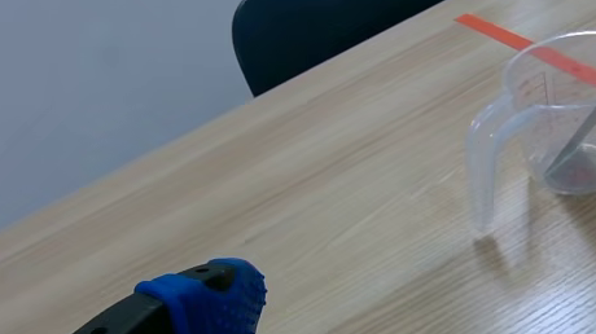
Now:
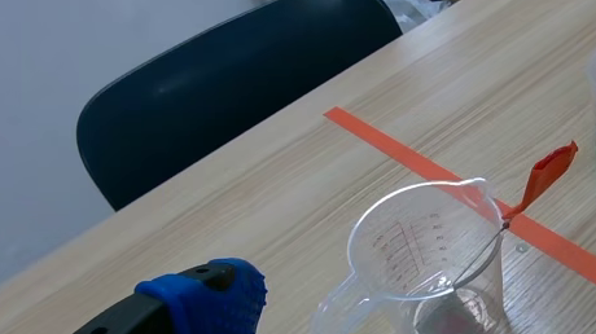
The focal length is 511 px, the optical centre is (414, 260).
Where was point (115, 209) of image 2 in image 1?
[255, 95]
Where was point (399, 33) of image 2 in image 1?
out of view
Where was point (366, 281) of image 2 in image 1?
[517, 104]
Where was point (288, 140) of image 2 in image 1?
[420, 39]
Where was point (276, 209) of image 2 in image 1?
[410, 90]
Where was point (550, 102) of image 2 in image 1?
out of view
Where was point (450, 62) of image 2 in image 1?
out of view
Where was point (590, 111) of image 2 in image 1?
out of view
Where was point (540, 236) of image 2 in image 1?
out of view
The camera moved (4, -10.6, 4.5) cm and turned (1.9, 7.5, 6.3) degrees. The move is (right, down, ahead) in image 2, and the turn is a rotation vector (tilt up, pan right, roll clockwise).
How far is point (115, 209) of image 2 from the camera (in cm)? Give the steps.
Same point in image 1: (255, 95)
Lens distortion: small
With the camera's turn undone = (255, 95) rotated by (-1.9, -7.5, -6.3) degrees = (163, 128)
Parallax in y = 128 − 209 = -81 px
Pixels from centre = 128 − 260 = -132 px
Depth = (focal length × move down − pixels from centre × move ahead) ÷ parallax = (511 × (-10.6) − (-132) × 4.5) ÷ (-81) = (-5416.6 − (-594)) ÷ (-81) = -4822.6 ÷ (-81) = 59.5 cm
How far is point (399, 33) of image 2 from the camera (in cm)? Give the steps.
Same point in image 1: out of view, so can't triangulate
Depth by eye ≈ 69.0 cm
